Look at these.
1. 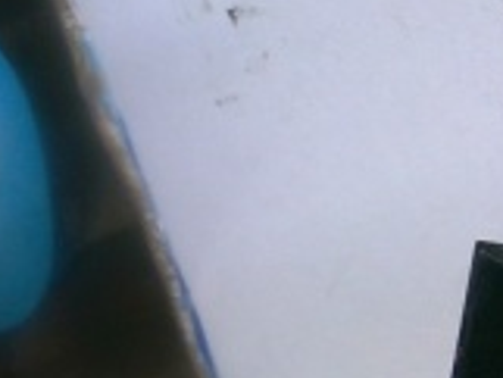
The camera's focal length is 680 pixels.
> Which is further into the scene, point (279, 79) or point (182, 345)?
Point (279, 79).
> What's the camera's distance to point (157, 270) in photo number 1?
167 mm.
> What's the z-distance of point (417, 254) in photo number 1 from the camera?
357 mm.
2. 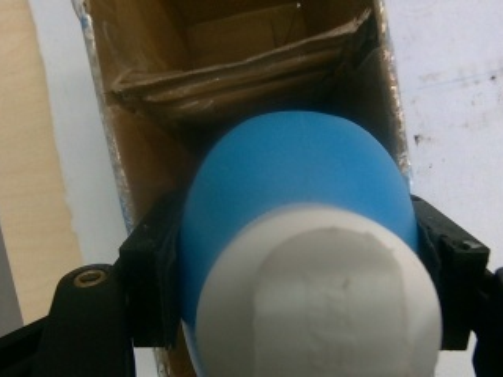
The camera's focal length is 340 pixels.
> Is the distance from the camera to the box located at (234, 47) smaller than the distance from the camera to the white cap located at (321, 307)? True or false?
False.
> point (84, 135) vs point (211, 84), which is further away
Point (84, 135).
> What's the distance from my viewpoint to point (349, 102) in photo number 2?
160 mm.
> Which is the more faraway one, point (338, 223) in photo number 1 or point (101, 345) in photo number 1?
Point (338, 223) in photo number 1.
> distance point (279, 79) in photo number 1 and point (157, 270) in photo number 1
193 mm.
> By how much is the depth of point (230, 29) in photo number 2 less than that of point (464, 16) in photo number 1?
77 mm.
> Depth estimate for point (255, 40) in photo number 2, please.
280 mm.
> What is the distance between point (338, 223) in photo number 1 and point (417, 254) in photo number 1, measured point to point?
42 mm.
